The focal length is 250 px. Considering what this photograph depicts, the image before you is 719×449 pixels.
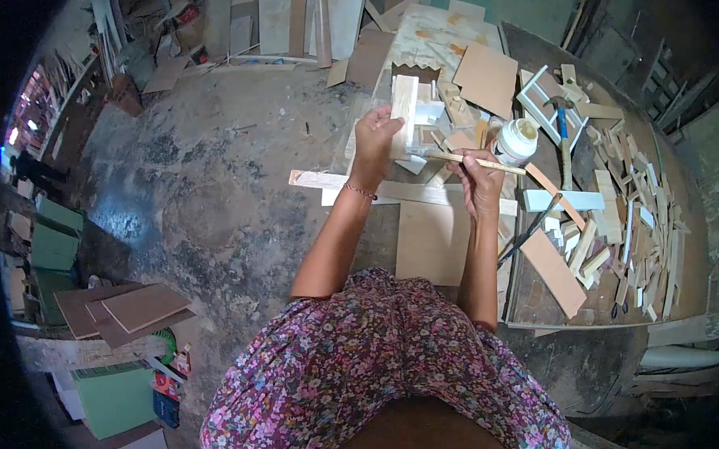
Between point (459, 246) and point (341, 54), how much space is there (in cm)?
196.2

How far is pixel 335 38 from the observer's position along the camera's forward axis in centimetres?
165.8

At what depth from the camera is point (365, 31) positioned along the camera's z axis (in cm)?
172.1

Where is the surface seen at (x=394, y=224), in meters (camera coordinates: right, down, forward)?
(0.076, 0.000, 0.546)

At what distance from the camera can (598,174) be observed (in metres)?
0.50

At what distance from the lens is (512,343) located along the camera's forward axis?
47.81 inches

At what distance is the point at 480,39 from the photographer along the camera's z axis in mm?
737

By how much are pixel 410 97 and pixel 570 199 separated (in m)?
0.50

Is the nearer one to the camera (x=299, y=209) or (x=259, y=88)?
(x=299, y=209)

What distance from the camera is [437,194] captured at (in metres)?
0.55

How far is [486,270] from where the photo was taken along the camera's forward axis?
0.35 m

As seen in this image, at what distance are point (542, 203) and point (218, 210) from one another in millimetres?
1822

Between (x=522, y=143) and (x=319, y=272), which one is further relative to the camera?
(x=522, y=143)

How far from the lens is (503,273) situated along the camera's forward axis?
1.725 feet

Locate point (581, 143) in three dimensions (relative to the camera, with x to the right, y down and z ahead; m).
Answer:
(0.672, -0.246, 0.498)

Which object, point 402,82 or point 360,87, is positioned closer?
point 402,82

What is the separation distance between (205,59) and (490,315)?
3.54 metres

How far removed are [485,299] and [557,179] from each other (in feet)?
1.58

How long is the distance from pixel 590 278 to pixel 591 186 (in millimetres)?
301

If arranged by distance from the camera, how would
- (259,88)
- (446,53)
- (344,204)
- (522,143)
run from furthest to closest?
1. (259,88)
2. (446,53)
3. (522,143)
4. (344,204)

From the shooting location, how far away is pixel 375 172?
12.41 inches

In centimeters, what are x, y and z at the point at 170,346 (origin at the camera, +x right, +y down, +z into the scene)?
(-149.9, 96.0, 134.4)

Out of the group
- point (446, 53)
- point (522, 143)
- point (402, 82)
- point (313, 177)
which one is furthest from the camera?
point (446, 53)
